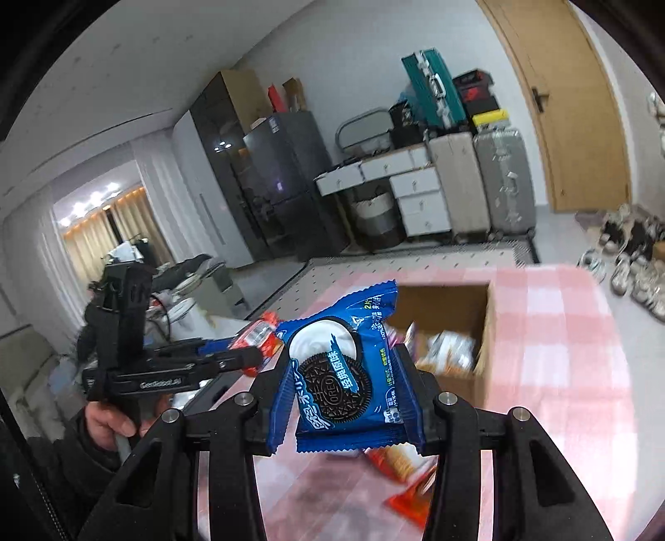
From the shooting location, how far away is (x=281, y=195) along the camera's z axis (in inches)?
107.40

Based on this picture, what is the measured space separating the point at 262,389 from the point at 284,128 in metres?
2.743

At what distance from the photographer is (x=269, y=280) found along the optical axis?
2886mm

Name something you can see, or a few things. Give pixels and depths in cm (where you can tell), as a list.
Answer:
- box [484, 337]
- blue Oreo packet [341, 374]: 10.0 cm

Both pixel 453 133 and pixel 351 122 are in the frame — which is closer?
pixel 453 133

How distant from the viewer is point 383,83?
6.358 feet

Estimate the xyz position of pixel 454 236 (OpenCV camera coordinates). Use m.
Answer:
(0.958, -0.422, 2.050)

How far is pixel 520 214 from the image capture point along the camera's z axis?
1.583m

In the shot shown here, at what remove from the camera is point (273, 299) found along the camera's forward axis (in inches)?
92.51

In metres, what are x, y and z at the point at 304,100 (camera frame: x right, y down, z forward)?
(-0.463, -2.175, 2.404)

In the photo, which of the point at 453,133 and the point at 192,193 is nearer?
the point at 453,133

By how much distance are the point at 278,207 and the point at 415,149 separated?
173.2 cm

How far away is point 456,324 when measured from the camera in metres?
0.410

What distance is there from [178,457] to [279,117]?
2804 mm

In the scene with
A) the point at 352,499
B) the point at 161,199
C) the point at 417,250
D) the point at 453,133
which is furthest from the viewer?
the point at 161,199

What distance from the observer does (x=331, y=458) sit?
0.998ft

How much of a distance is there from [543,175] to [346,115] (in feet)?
6.911

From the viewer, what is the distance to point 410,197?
80.01 inches
